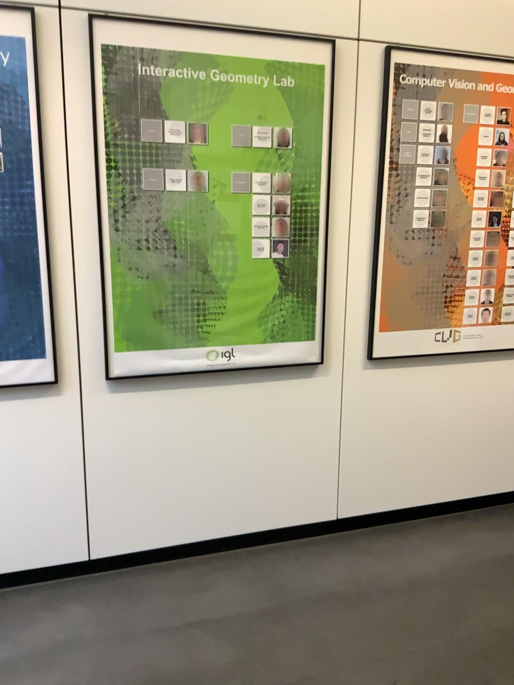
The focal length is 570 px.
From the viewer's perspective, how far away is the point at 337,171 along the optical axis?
7.73ft

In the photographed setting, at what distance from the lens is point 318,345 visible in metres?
2.46

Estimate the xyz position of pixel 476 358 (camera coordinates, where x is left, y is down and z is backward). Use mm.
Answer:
(-1056, 113, -2742)

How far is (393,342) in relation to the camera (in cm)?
258

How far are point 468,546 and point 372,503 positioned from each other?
46 centimetres

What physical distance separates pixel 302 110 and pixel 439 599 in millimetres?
1981

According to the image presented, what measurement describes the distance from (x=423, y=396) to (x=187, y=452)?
1138 mm

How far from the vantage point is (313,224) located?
234cm

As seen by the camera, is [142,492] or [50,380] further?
[142,492]

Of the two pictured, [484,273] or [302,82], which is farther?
[484,273]

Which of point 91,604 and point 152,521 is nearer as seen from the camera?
point 91,604

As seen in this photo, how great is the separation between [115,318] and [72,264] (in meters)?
0.25

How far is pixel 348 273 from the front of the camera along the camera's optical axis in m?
2.46

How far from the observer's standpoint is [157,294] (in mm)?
2201

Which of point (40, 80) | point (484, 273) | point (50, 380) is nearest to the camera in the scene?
point (40, 80)

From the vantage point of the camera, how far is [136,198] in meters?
2.11

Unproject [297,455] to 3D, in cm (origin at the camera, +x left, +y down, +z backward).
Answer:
(-18, 54, -256)

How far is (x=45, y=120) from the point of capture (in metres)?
1.98

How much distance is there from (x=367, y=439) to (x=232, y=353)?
0.80 meters

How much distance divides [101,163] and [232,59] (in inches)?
24.4

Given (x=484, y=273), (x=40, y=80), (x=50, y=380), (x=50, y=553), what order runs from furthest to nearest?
1. (x=484, y=273)
2. (x=50, y=553)
3. (x=50, y=380)
4. (x=40, y=80)

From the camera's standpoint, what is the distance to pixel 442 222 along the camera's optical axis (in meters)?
2.52

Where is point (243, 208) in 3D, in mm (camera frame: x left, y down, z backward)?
(48, -494, -2238)
